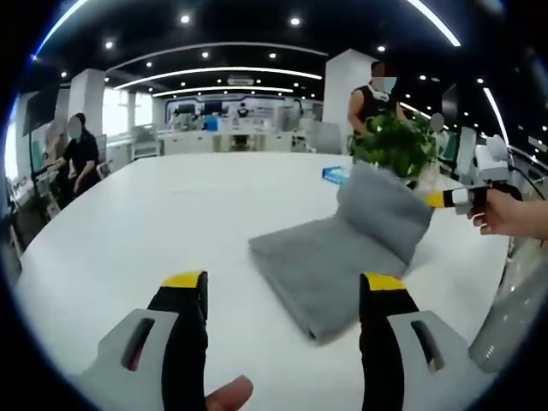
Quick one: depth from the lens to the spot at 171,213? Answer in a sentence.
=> The camera depth at the spot at 171,213 is 35.3 centimeters.
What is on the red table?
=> The table is white; a grey cloth is on it.
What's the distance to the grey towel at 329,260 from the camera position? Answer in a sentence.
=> The grey towel at 329,260 is at a depth of 25.5 centimeters.
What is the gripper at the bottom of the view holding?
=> The gripper at the bottom is open and holding nothing.
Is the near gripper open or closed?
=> Open.
